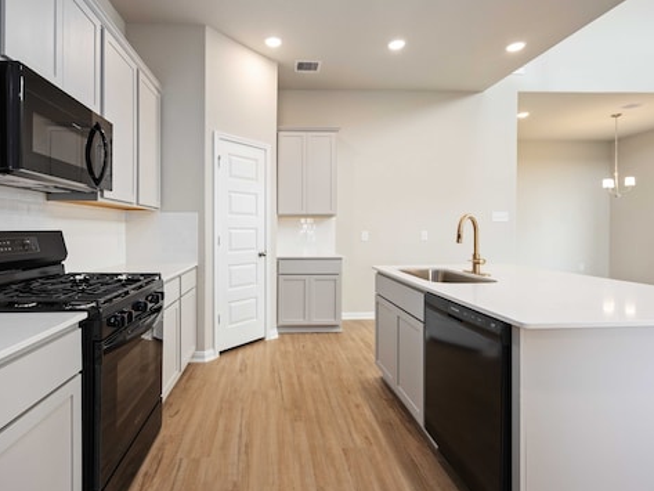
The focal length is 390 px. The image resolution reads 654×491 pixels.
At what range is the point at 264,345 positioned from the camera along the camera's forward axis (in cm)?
400

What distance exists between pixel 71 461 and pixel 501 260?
554cm

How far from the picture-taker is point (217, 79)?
11.6 ft

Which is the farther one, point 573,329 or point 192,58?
point 192,58

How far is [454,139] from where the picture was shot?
5.53 meters

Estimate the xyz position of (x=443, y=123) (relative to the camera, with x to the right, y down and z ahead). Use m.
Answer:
(1.55, -1.67, 5.51)

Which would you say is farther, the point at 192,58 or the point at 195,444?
the point at 192,58

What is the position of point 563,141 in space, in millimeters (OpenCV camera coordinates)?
(4508, -2017, 8073)

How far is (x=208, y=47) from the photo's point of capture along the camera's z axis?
11.2 ft

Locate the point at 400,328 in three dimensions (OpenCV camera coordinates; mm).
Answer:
(457, 535, 2595)

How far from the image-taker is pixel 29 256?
5.82 ft

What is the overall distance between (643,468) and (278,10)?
3.58 metres

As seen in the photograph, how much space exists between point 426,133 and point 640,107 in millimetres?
3232

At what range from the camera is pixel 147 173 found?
2.94 m

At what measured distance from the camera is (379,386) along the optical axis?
306cm

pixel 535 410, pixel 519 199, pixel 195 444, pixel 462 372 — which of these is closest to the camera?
pixel 535 410

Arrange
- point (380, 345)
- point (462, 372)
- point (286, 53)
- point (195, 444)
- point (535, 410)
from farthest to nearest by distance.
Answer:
point (286, 53) > point (380, 345) > point (195, 444) > point (462, 372) > point (535, 410)

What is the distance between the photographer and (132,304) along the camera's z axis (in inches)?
64.1

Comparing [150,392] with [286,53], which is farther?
[286,53]

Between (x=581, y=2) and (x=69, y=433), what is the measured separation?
4.48 m

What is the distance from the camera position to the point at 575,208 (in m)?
8.07

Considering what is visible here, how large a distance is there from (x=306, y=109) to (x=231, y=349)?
128 inches

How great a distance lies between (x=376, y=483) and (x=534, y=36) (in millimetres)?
4153
